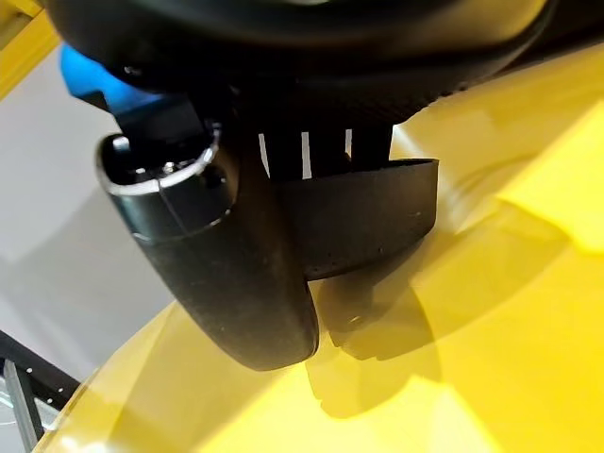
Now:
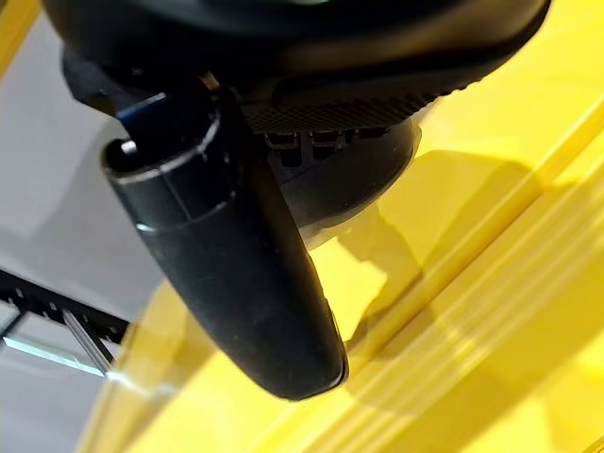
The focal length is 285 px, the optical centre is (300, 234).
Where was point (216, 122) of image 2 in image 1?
on the gripper
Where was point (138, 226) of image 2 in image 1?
on the gripper
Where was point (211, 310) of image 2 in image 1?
on the gripper
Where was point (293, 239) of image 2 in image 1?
on the gripper
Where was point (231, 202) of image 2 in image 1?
on the gripper
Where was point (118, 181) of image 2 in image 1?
on the gripper
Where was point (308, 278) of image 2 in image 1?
on the gripper
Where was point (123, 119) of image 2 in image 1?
on the gripper
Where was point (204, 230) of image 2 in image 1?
on the gripper
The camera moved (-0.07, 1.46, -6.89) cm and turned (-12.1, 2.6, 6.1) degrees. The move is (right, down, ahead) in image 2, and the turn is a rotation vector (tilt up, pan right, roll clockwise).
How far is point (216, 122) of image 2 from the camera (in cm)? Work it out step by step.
In image 1: it moves with the camera, so can't triangulate
Depth by eye ~ 5.3 cm
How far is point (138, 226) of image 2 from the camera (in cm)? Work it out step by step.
In image 1: it moves with the camera, so can't triangulate
Depth by eye ~ 6.0 cm
